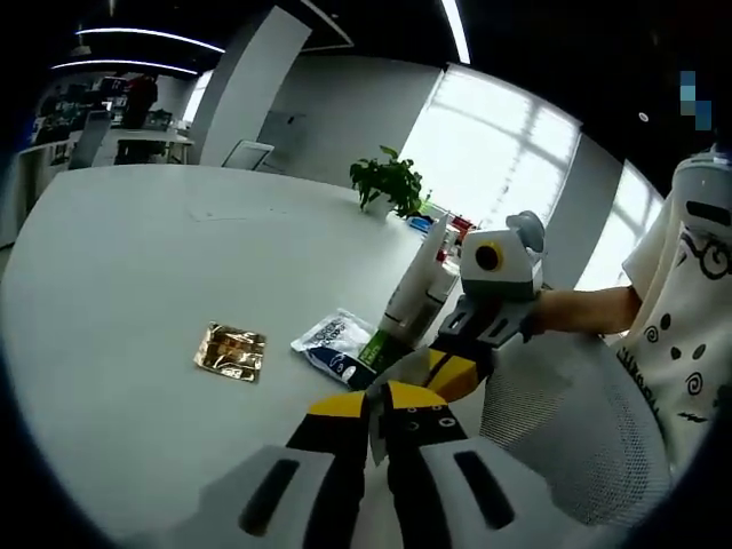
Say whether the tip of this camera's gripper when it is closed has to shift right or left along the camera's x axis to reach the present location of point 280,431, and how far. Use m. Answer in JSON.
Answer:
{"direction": "left", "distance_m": 0.068}

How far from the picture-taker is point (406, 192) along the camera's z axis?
1035 mm

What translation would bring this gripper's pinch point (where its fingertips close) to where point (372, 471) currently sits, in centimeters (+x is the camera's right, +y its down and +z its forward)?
(0.3, 10.9, 2.2)

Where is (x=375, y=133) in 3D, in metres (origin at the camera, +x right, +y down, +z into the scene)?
(0.050, -1.614, 2.445)

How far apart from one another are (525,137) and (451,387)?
9.347ft

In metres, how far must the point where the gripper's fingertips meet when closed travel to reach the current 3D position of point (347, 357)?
0.140

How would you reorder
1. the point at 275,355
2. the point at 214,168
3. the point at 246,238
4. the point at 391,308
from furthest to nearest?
the point at 214,168
the point at 246,238
the point at 391,308
the point at 275,355

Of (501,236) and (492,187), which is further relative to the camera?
(492,187)

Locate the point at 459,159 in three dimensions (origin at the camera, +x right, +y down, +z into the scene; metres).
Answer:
(0.940, -1.222, 2.261)

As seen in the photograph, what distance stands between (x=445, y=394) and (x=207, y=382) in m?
0.187

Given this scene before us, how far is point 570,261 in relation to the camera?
6.368 feet

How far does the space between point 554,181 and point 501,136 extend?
74.8 centimetres

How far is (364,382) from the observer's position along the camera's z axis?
0.233m

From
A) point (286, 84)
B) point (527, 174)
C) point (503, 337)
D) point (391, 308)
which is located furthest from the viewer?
point (286, 84)

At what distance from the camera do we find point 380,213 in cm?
111.0

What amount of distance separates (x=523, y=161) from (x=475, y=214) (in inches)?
32.96

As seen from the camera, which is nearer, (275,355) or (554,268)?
(275,355)

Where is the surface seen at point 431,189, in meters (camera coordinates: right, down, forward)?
(0.652, -0.913, 2.446)

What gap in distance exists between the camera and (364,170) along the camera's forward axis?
1.050m

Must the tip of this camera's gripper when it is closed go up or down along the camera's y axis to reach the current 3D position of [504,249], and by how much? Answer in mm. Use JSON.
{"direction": "up", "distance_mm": 71}

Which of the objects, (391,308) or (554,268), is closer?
(391,308)

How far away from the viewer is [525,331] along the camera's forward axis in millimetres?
165

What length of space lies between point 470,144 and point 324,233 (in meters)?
2.351

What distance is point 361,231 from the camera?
0.771 metres

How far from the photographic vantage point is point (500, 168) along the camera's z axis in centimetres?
211.8

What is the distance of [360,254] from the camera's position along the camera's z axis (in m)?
0.573

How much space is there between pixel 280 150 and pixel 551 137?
3420 millimetres
